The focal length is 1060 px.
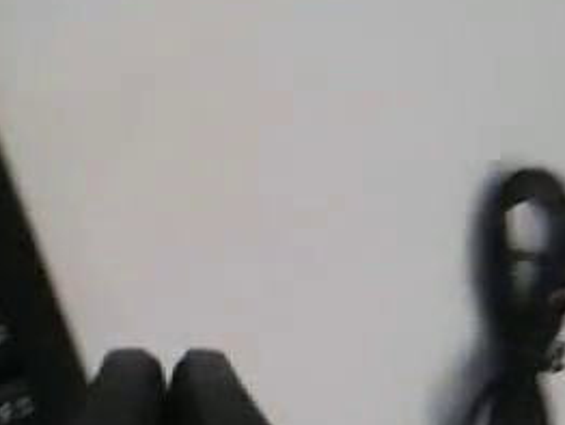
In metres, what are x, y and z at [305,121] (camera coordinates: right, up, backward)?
(0.007, 0.027, -0.313)

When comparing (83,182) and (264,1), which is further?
(264,1)

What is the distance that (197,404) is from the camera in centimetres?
10.1

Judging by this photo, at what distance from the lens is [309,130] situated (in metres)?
0.312

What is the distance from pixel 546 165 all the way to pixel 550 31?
4.5cm

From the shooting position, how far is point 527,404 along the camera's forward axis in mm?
298

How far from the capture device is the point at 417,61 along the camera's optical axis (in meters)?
0.328

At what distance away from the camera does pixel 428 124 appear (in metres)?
0.323

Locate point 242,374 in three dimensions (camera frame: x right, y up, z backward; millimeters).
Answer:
(-11, -43, -287)

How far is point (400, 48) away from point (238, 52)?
5.0cm

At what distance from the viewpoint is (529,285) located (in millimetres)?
313

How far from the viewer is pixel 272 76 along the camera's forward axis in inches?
12.36

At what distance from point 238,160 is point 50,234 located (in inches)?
2.29

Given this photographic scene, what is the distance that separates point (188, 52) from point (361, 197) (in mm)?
65

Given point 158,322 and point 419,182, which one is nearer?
point 158,322

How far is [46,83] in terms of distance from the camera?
0.961 feet

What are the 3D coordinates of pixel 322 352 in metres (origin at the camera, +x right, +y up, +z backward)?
(0.011, -0.038, -0.295)

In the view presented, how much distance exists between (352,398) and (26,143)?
0.113 metres

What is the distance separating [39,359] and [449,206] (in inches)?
5.11

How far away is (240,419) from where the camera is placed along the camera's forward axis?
0.322 feet

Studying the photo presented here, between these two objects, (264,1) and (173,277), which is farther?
(264,1)
